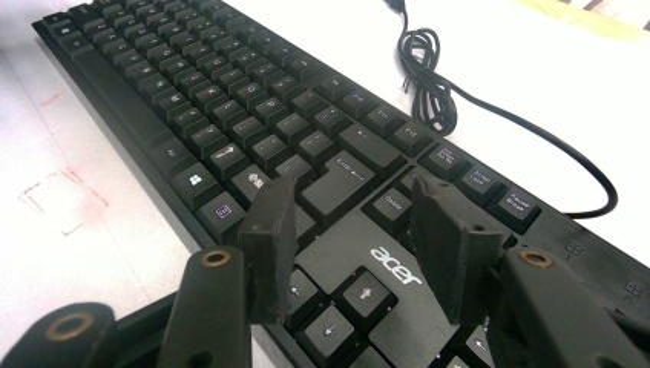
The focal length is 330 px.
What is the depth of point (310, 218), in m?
0.14
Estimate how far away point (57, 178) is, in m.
0.18
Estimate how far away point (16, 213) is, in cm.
16.6
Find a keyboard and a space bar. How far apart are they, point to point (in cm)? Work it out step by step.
Keyboard: pixel (230, 112), depth: about 18.3 cm
Space bar: pixel (129, 109), depth: about 18.9 cm
Offset across the image: about 6.0 cm
Depth offset = 18.9 - 18.3 = 0.6 cm
Total distance = sqrt(offset across the image^2 + depth offset^2) = sqrt(6.0^2 + 0.6^2) = 6.0 cm
